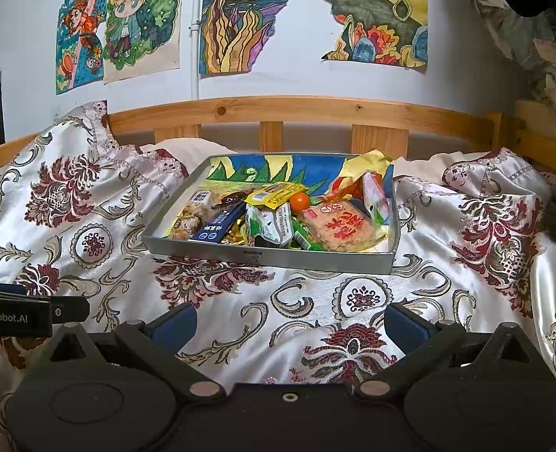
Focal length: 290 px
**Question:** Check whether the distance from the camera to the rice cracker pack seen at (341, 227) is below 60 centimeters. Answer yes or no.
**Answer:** Yes

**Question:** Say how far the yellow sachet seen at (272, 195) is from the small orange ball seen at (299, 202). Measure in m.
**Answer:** ~0.039 meters

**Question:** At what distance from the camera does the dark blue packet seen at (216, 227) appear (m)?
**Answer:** ~0.381 meters

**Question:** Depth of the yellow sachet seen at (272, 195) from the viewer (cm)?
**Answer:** ~40.7 centimeters

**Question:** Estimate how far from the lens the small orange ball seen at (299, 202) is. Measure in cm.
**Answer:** ~40.0 centimeters

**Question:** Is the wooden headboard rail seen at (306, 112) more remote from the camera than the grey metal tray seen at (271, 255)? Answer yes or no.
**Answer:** Yes

